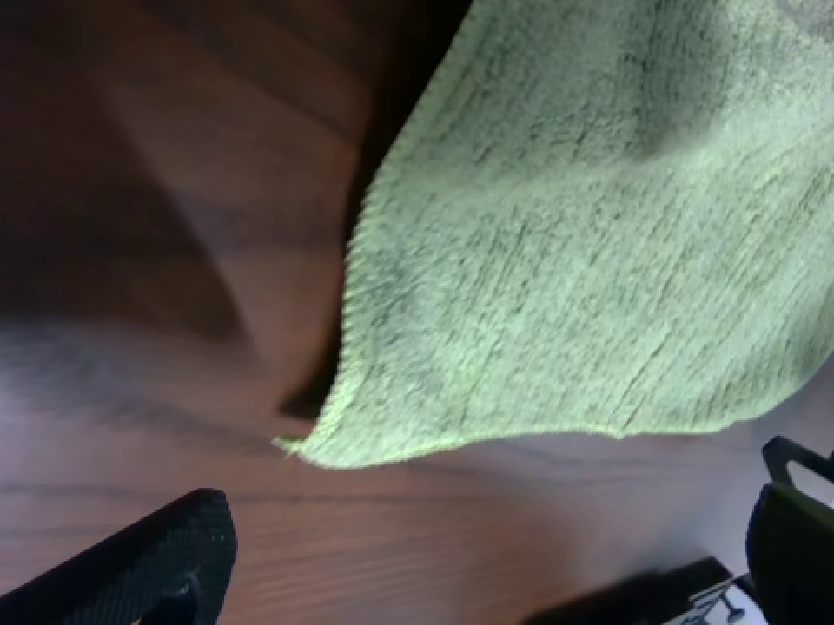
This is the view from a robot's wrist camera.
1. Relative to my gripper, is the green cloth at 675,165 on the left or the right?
Right, I think.
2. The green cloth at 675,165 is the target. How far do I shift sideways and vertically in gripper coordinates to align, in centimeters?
It's 5.4 centimeters to the right and 4.1 centimeters up in the gripper's frame.
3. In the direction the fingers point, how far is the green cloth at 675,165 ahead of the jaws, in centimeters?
8.6 centimeters along the approach axis.
